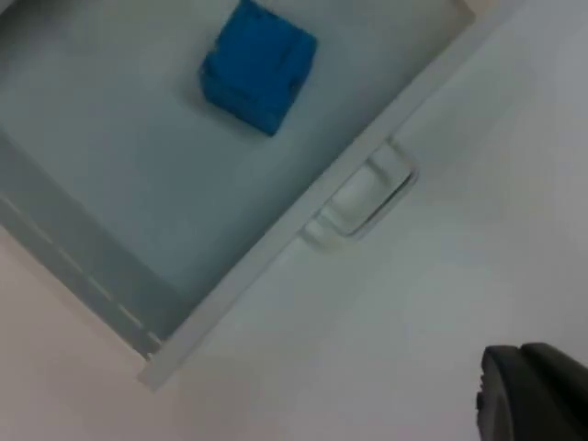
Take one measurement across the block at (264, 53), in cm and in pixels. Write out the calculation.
Actual size ≈ 6.4 cm
Endpoints: (230, 113), (284, 19)
Size in the image = √((284 − 230)² + (113 − 19)²) = 108 px
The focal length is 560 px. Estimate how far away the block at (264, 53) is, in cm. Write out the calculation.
Depth = focal length × actual size / size in the image = 560 × 6.4 / 108 = 33.2 cm
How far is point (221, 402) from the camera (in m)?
0.336
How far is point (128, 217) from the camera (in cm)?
35.3
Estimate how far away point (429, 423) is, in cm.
33.5
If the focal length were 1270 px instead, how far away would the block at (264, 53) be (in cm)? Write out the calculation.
Depth = focal length × actual size / size in the image = 1270 × 6.4 / 108 = 75.3 cm
